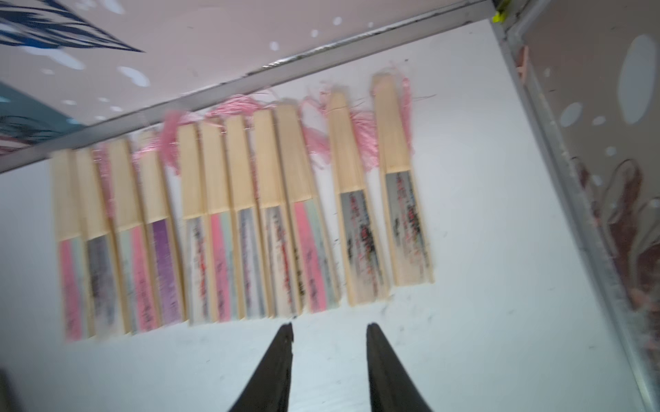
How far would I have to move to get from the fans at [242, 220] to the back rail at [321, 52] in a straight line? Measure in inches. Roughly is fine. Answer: Around 8 inches, point to point.
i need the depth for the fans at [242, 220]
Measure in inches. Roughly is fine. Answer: Looks like 10 inches.
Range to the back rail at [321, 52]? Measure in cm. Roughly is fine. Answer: The depth is 29 centimetres.
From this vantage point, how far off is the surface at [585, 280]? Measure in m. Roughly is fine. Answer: Around 0.22 metres.
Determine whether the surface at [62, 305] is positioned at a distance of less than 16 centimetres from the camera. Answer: No.
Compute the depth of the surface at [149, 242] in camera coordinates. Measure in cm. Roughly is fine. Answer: Approximately 25 centimetres.
